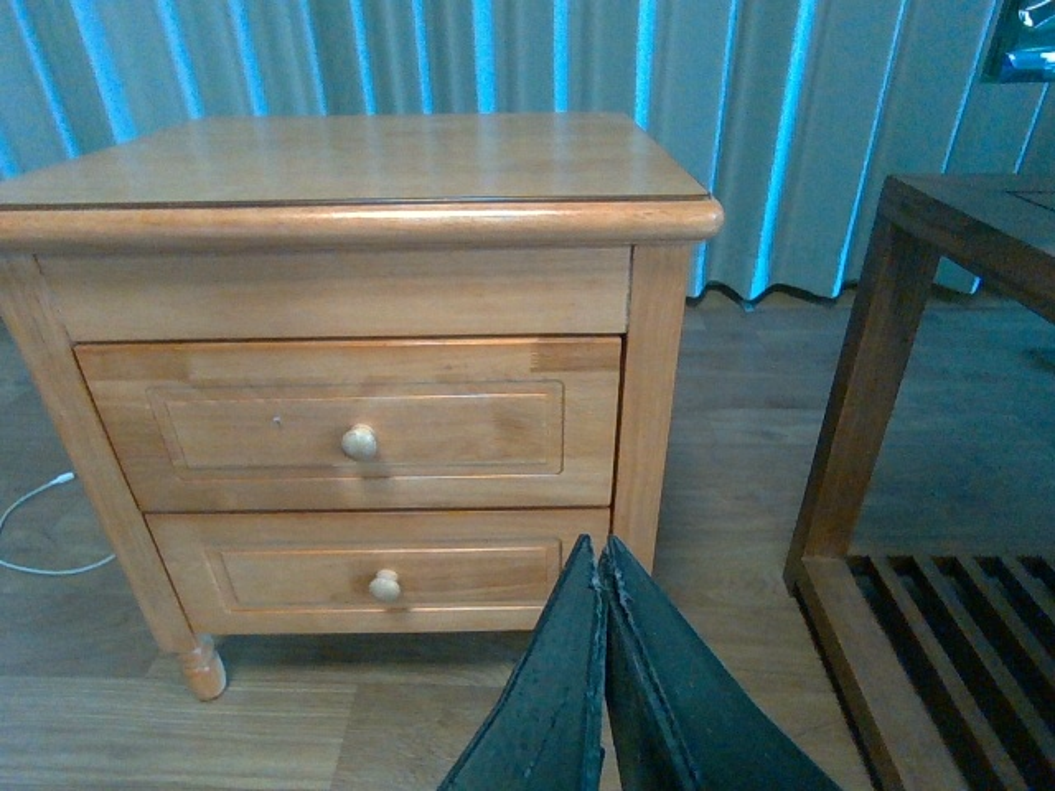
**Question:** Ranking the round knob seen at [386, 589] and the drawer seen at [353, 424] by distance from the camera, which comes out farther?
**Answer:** It's the round knob.

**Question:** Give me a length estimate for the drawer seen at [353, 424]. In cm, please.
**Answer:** Maybe 37.2 cm.

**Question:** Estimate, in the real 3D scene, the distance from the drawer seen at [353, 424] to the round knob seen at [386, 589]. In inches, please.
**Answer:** About 6.3 in.

